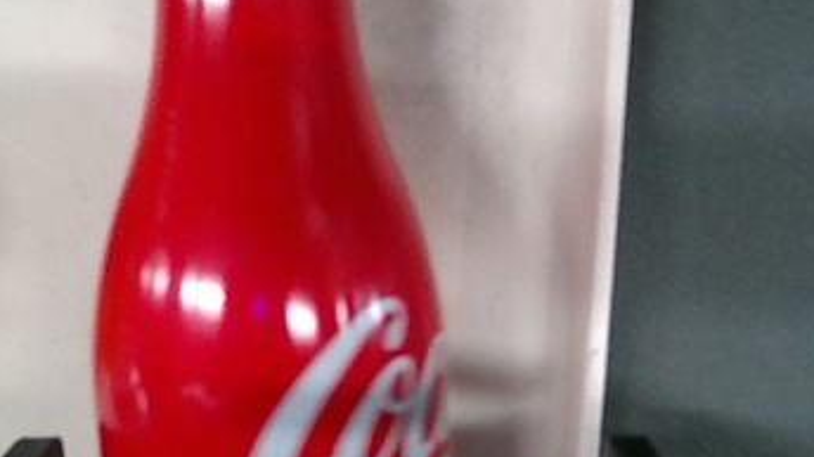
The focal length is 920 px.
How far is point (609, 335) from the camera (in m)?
0.167
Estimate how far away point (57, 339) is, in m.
0.174
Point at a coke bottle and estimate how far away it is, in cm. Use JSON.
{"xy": [270, 282], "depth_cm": 12.0}
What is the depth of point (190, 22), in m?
0.126
